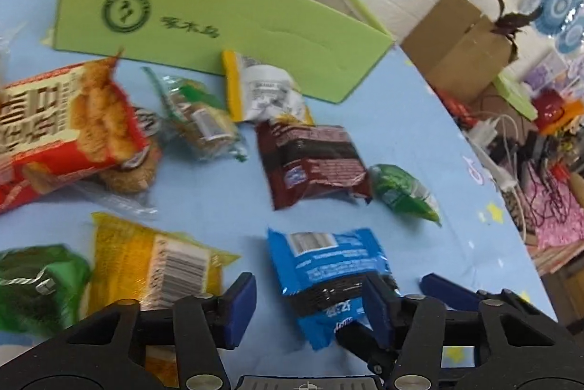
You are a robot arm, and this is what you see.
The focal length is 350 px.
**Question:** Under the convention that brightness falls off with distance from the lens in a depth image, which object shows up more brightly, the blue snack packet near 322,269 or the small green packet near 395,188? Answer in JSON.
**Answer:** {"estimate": "the blue snack packet"}

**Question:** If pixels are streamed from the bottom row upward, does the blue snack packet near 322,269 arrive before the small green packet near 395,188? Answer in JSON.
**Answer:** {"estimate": "yes"}

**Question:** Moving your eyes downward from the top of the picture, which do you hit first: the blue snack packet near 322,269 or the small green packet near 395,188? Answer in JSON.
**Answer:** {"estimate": "the small green packet"}

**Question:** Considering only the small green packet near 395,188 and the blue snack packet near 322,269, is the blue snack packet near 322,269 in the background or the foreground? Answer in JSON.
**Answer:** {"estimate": "the foreground"}

